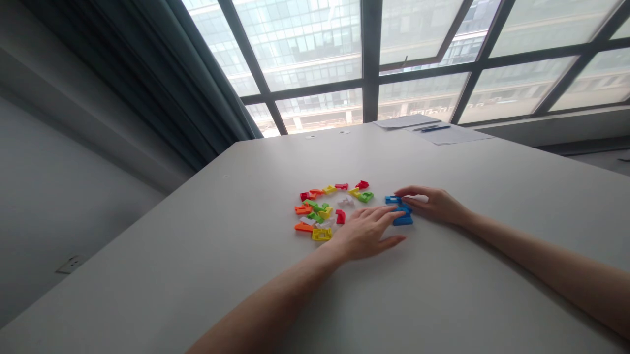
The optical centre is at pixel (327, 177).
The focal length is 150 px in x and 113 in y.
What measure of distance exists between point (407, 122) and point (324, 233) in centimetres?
89.2

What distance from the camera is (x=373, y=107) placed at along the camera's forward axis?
1.262 meters

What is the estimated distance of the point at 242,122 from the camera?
111.8 cm

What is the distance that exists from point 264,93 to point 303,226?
1.352 metres

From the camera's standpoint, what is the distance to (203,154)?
3.956 feet

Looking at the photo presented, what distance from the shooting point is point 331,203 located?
0.394 m

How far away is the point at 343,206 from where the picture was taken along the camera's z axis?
377 mm

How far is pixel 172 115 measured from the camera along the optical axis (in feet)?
3.318

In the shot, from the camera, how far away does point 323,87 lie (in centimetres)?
119.4

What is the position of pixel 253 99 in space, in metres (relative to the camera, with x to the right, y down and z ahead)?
(-0.565, -0.788, 1.174)

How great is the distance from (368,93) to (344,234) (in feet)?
4.523

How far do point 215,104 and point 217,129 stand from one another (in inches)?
8.61

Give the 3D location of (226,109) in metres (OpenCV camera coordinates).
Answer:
(-0.681, -0.608, 1.038)

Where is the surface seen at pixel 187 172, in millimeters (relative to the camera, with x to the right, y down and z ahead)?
(-1092, -42, 1194)

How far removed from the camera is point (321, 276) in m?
0.217

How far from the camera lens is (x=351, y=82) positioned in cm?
116.9

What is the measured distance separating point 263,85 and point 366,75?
2.504ft
